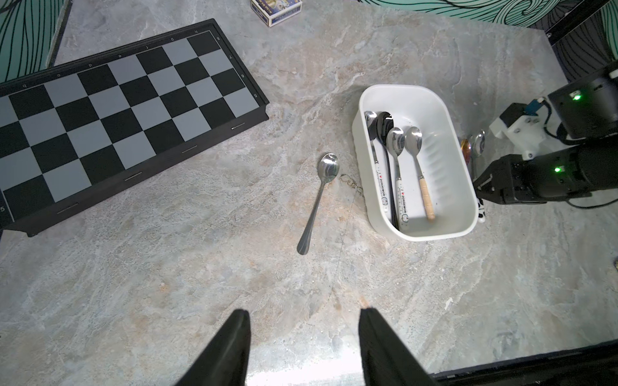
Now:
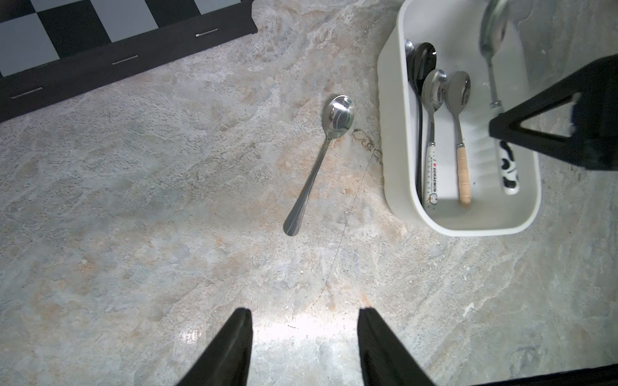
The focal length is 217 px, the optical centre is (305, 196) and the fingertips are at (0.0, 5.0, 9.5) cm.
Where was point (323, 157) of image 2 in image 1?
[320, 196]
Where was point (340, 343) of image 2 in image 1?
[347, 336]
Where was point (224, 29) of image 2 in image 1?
[248, 122]
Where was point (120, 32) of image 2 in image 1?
[189, 134]
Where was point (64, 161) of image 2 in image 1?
[149, 216]
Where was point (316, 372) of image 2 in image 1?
[331, 360]
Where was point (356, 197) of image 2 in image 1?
[348, 222]
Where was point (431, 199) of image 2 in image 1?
[403, 218]
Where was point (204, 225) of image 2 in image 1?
[241, 252]
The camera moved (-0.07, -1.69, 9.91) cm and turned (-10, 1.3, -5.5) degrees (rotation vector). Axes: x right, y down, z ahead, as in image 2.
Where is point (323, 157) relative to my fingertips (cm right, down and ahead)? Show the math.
Match in image 1: (320, 196)
Lens distortion: small
Without the rotation = (320, 196) rotated by (10, -1.3, 5.5) degrees = (317, 159)
Parallax in x = 317 − 323 = -6 px, too small to triangulate
Depth by eye ≈ 25.5 cm
Right of the camera ≈ 2.1 cm
Down from the camera ≈ -4.3 cm
From the fingertips = (right, down, depth) − fingertips = (2.1, -4.3, 25.5) − (0.0, 5.0, 9.5) = (2.1, -9.3, 16.0) cm
Would the fingertips close on that exact spot? no
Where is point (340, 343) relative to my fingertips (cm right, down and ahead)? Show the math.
Match in image 1: (347, 336)
Lens distortion: small
Without the rotation = (347, 336) rotated by (10, -1.3, 5.5) degrees = (328, 290)
Parallax in y = 290 − 343 = -53 px
Pixels from centre = 290 − 196 = 94 px
Depth = (focal length × move down − pixels from centre × move ahead) ÷ parallax = (217 × (-1.69) − 94 × 9.91) ÷ (-53) = (-366.73 − 931.54) ÷ (-53) = -1298.27 ÷ (-53) = 24.5 cm
Right of the camera ≈ 4.0 cm
Down from the camera ≈ 15.6 cm
From the fingertips = (right, down, depth) − fingertips = (4.0, 15.6, 24.5) − (0.0, 5.0, 9.5) = (4.0, 10.6, 15.0) cm
Would the fingertips close on that exact spot? no
